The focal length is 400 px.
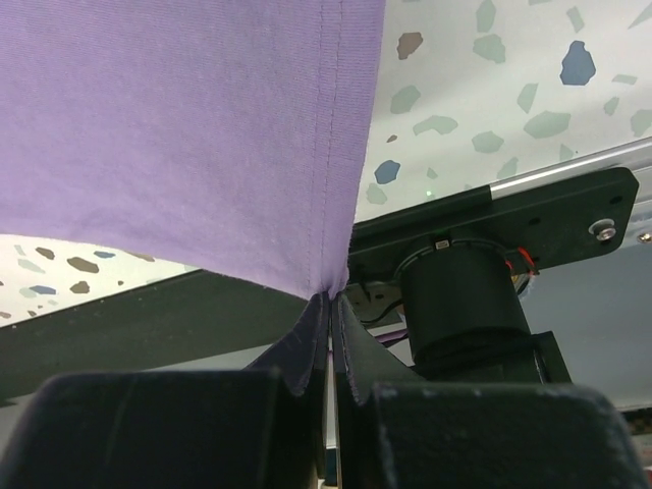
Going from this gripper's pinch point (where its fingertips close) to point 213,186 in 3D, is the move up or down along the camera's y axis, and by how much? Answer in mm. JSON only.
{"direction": "up", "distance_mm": 48}

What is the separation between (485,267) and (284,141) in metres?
0.126

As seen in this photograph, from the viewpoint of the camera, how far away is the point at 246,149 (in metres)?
0.170

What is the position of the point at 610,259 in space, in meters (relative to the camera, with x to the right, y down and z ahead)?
(0.185, 0.006, 0.266)

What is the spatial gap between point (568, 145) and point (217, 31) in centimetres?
16.4

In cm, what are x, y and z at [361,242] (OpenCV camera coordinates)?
(1.6, -0.5, 23.8)

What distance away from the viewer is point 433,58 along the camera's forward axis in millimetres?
153

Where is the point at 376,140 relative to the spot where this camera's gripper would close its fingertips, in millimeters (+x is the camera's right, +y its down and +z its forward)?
(21, -69, 34)

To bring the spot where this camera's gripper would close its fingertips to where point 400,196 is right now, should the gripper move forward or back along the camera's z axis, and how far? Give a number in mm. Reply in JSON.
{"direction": "forward", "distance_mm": 65}

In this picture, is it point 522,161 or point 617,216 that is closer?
point 522,161

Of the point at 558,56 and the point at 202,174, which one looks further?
the point at 202,174

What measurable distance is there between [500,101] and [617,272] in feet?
0.622

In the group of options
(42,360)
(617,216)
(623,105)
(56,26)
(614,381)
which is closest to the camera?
(56,26)

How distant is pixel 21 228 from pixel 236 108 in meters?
0.151

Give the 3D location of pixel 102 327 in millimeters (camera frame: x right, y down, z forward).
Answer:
(-184, 61, 315)

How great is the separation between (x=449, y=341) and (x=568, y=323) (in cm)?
21.2

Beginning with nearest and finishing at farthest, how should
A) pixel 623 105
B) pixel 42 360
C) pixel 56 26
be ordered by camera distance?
1. pixel 56 26
2. pixel 623 105
3. pixel 42 360

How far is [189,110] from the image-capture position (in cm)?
16.1

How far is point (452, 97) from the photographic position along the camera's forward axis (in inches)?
6.57

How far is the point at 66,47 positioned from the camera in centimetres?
14.2

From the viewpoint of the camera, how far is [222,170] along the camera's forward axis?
0.180 m

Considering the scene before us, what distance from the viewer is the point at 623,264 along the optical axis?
273mm

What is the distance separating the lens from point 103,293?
0.280 m

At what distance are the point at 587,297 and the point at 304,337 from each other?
0.298m

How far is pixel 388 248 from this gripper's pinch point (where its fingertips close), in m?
0.093

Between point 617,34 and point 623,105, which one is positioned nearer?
point 617,34

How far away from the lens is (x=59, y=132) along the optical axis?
17.0 centimetres
